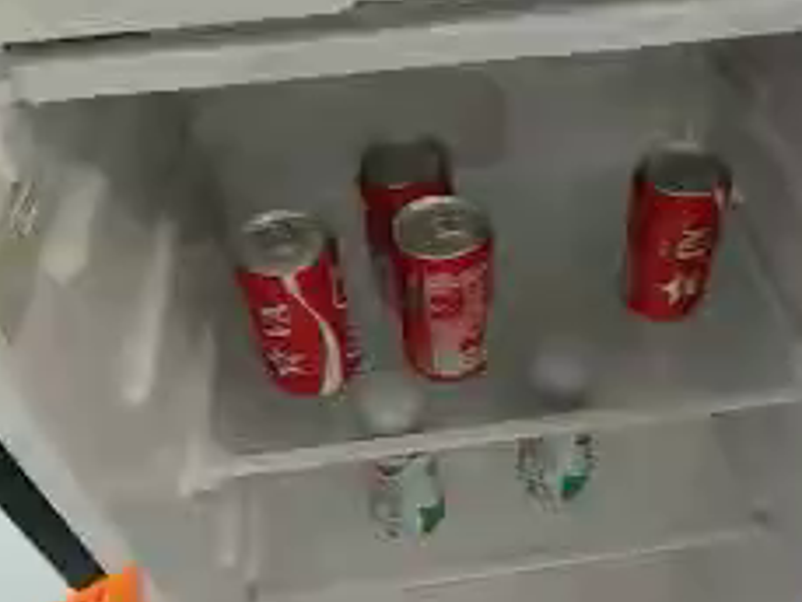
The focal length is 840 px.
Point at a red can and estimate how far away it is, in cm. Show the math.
Location: (285, 257)
Edges: (272, 211), (325, 392)
Size in the image = √((325 − 272)² + (392 − 211)²) = 189 px
Physical size ≈ 10.8 cm
Distance from the camera = focal length × physical size / size in the image = 840 × 10.8 / 189 = 48.0 cm
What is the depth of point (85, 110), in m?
0.38
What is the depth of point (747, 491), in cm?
64.2
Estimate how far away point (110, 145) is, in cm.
40.9
